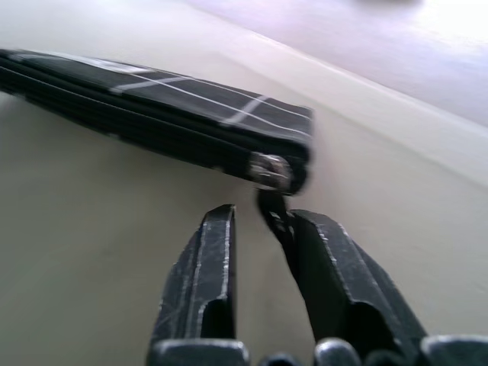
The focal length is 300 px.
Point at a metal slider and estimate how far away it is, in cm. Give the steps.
Location: (268, 168)
Edge pixels: (249, 167), (292, 176)
Size in pixels = sqrt((292 - 249)^2 + (176 - 167)^2) = 44 px
Real size: about 1.3 cm
Depth = focal length * real size / size in pixels = 300 * 1.3 / 44 = 8.9 cm
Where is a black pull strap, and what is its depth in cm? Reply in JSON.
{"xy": [276, 219], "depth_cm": 9.5}
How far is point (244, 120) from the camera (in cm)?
10.6
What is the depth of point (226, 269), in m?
0.062
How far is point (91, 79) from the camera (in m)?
0.119
